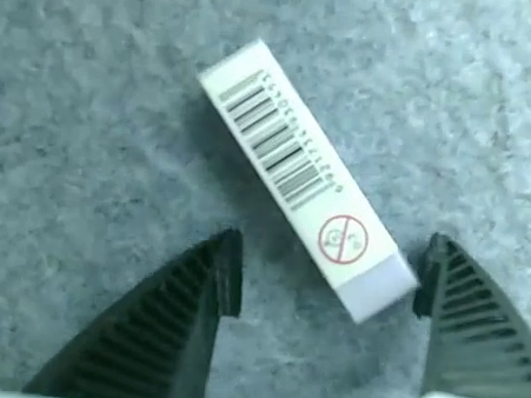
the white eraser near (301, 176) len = 6 cm
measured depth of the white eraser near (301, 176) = 11 cm
